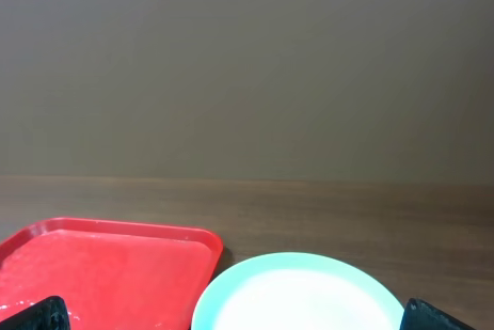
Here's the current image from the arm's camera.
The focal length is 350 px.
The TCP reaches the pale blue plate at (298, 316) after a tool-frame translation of 58 millimeters right, 175 millimeters down and 173 millimeters forward.
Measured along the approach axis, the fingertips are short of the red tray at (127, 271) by 256 millimeters.
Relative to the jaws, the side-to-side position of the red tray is 128 millimeters left.
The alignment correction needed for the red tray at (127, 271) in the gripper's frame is 128 millimeters left and 189 millimeters down.
